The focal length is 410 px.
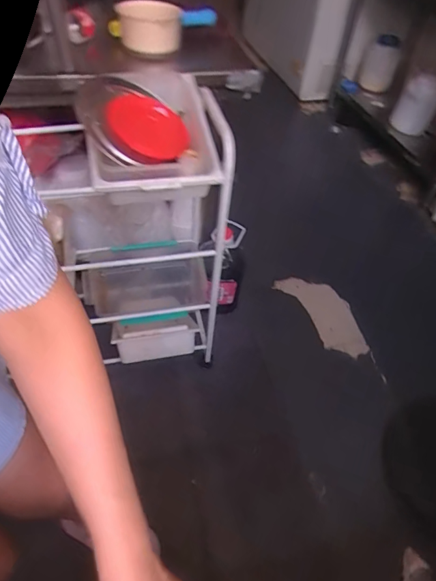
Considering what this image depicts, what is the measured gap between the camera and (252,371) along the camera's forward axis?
50.94 inches

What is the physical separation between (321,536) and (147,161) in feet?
3.133

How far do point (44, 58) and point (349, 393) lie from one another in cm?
122.3

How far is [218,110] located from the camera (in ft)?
2.637

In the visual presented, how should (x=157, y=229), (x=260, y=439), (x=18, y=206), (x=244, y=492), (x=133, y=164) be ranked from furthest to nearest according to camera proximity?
(x=157, y=229) > (x=260, y=439) > (x=244, y=492) > (x=133, y=164) > (x=18, y=206)

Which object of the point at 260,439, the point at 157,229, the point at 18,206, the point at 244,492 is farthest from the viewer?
the point at 157,229

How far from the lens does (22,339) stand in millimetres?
322

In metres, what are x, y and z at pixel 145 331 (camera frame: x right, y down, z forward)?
(-0.188, 0.108, 1.065)

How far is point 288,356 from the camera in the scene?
1.361 meters

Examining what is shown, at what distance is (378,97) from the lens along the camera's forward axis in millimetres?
1954

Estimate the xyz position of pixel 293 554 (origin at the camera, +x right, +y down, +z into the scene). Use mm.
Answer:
(179, 626, 955)

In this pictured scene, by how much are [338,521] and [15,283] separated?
1.026 metres

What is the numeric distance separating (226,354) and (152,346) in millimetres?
314

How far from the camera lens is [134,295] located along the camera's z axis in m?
1.283

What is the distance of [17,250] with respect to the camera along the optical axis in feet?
0.997

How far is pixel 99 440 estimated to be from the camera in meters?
0.323

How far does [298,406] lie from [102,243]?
76.5 cm

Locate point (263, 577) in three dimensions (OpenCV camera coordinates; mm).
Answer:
(102, 648, 911)

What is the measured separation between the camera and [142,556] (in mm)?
309

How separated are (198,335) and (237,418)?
26.8 cm

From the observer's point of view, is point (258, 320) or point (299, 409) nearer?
point (299, 409)

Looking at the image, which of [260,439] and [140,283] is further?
[140,283]
